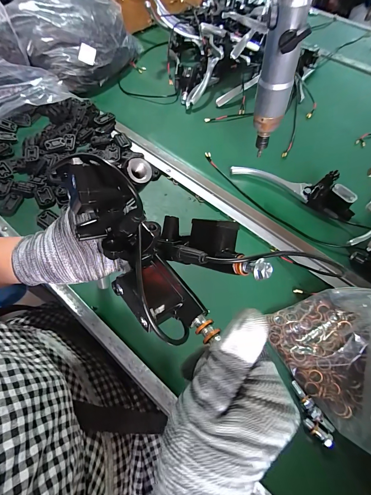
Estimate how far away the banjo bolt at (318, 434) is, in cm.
27.4
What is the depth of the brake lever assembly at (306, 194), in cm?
44.3
